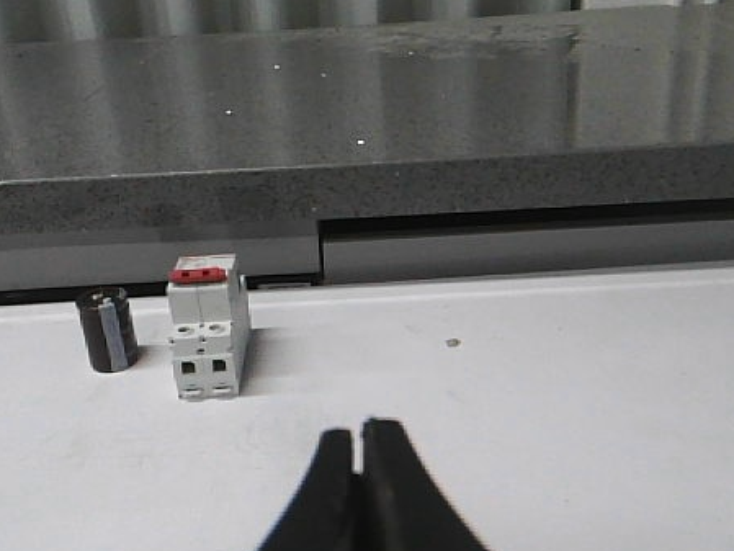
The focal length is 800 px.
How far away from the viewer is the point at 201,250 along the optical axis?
1.891 feet

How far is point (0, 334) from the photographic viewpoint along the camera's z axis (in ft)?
1.797

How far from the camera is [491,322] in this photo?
53.0cm

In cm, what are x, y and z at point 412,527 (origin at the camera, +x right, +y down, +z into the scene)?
(0.5, 2.6, 8.5)

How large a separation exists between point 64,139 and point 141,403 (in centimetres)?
26.2

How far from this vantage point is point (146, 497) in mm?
395

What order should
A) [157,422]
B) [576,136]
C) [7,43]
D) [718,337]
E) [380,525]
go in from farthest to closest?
[7,43]
[576,136]
[718,337]
[157,422]
[380,525]

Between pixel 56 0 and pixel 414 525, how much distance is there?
1.154 metres

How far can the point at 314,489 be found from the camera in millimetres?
94

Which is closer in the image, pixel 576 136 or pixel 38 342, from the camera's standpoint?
pixel 38 342

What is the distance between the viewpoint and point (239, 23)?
1.114 m

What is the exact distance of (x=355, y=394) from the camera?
0.464 metres

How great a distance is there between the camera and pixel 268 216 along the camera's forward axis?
0.552 metres

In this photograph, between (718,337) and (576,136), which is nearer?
(718,337)

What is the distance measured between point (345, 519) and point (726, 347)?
45.8 cm

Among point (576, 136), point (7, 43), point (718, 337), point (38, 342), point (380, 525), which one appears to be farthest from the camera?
point (7, 43)

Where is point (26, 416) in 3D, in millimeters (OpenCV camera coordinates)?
(-194, 80, 461)

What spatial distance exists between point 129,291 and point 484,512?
1.082ft

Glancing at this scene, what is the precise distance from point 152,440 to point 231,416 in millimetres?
44

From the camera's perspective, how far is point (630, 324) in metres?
0.519

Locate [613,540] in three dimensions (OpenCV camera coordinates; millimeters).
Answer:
(107, 115, 355)

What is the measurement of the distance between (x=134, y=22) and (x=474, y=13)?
46.9cm

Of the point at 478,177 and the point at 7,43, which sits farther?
the point at 7,43
